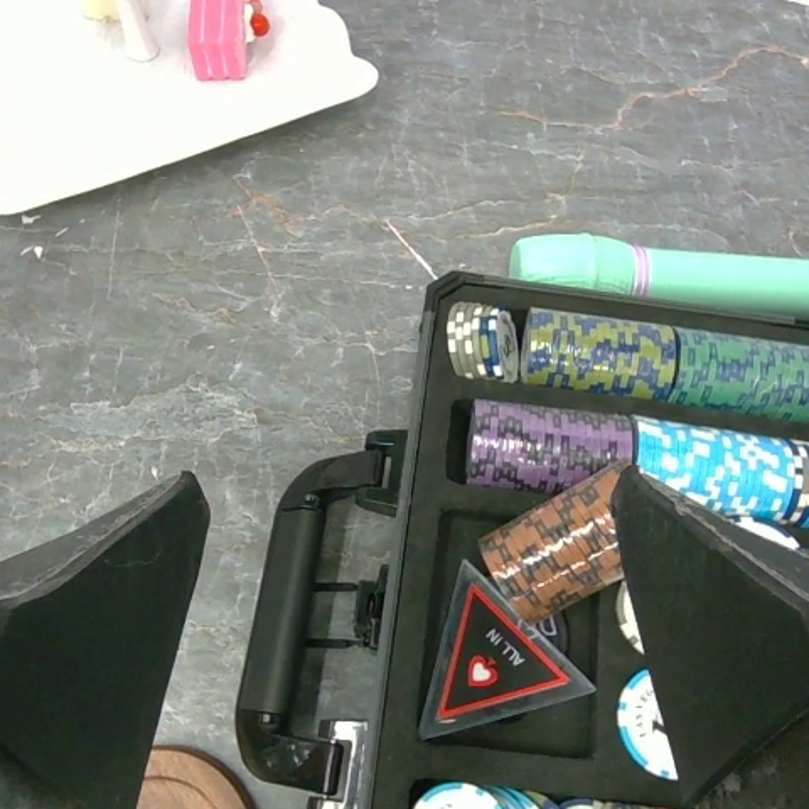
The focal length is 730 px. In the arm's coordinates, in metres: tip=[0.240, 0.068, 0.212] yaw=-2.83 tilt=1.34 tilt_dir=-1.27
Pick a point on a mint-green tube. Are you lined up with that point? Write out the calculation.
Mint-green tube: at (799, 287)
Going straight down, the gripper lands at: (395, 618)
Offset right in the picture ~ 0.217 m
Offset up in the picture ~ 0.180 m
Picture right, in the arm's axes = (cos(yaw), sin(yaw)) = (cos(-2.83), sin(-2.83)) = (-0.952, -0.307)
Picture up, in the arm's axes = (-sin(yaw), cos(yaw)) = (0.307, -0.952)
Move = offset right * picture right + offset up * picture up = 0.217 * (-0.952, -0.307) + 0.180 * (0.307, -0.952) = (-0.151, -0.238) m
New position = tip + move = (0.240, 0.068) + (-0.151, -0.238) = (0.089, -0.170) m
Length of the move = sqrt((-0.151)**2 + (-0.238)**2) = 0.282 m
Lined up (within 0.02 m)? 0.282 >= 0.02, so no
